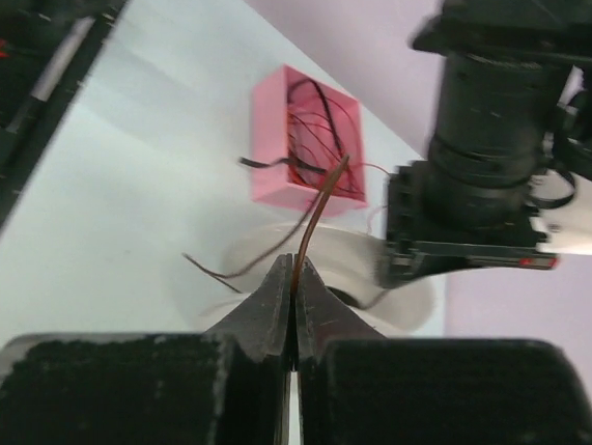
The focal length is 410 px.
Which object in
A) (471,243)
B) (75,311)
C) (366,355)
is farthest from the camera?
(75,311)

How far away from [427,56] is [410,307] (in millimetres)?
509

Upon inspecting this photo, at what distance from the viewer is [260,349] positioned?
6.7cm

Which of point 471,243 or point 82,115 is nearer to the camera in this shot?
point 471,243

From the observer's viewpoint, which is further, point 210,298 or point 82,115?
point 210,298

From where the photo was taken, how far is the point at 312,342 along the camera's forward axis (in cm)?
7.1

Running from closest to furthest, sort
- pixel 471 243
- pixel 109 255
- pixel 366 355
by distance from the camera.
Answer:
pixel 366 355
pixel 471 243
pixel 109 255

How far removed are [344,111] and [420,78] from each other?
235 millimetres

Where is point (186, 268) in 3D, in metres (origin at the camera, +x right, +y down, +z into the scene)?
(-0.122, 0.049, 0.449)

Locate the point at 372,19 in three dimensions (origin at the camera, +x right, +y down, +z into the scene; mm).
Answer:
(125, -334, 651)

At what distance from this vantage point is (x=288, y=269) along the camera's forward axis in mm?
125

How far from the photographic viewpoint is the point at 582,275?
64.6cm

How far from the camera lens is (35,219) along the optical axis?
0.36 m

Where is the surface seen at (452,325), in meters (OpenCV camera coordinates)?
(0.299, 0.195, 0.774)

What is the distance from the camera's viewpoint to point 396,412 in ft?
0.10

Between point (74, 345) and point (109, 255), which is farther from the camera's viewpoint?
point (109, 255)

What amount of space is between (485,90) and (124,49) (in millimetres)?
421

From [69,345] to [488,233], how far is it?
0.778ft

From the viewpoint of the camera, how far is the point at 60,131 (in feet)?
1.28

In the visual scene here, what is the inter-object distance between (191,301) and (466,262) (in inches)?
11.74

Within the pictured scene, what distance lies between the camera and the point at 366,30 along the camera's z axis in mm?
671

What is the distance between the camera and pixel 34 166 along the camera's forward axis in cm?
37.2

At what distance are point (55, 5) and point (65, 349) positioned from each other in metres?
0.37
